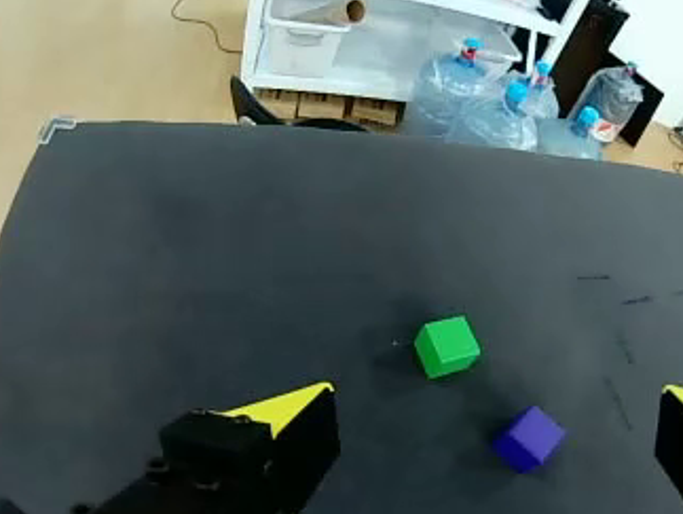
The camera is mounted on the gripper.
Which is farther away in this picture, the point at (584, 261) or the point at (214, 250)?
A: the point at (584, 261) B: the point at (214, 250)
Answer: A
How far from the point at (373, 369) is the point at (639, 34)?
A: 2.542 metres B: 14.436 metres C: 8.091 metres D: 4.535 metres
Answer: A
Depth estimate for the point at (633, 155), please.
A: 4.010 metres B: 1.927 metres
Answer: B
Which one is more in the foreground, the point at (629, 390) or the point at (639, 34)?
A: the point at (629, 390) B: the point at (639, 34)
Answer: A
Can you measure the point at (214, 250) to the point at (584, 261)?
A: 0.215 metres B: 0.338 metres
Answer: B
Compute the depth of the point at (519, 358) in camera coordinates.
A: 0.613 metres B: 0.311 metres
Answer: B
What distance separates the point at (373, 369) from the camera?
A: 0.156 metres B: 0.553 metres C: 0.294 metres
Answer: C
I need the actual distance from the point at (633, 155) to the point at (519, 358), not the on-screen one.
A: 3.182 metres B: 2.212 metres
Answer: B
